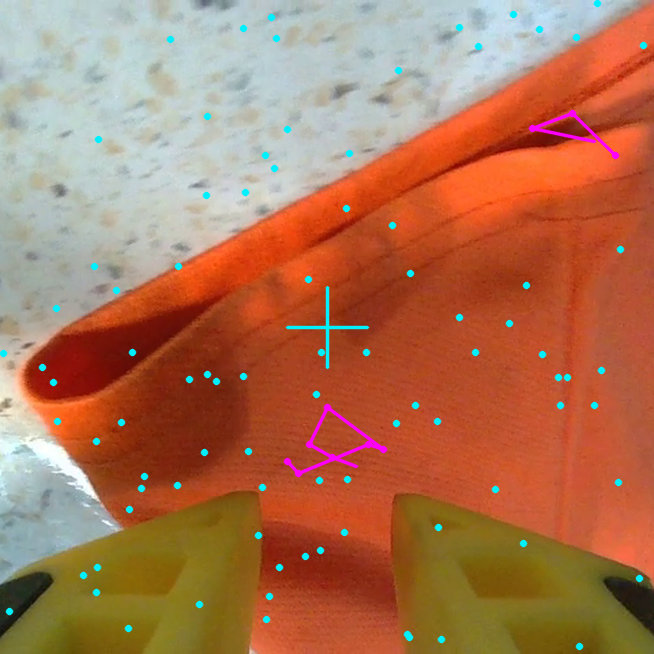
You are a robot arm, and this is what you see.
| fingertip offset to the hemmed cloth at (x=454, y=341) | 3.0 cm right; 1.3 cm up; 4.4 cm forward |
